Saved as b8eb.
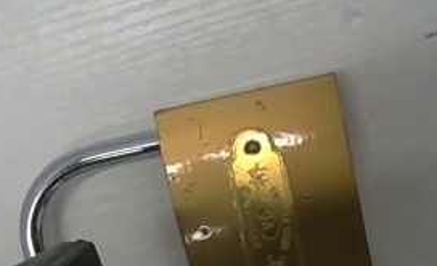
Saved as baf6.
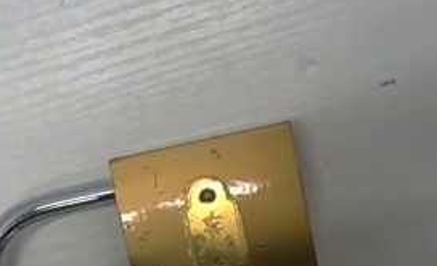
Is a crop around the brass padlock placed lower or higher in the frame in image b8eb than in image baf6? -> higher
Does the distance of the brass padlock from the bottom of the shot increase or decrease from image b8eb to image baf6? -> decrease
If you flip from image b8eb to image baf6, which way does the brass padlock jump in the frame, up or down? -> down
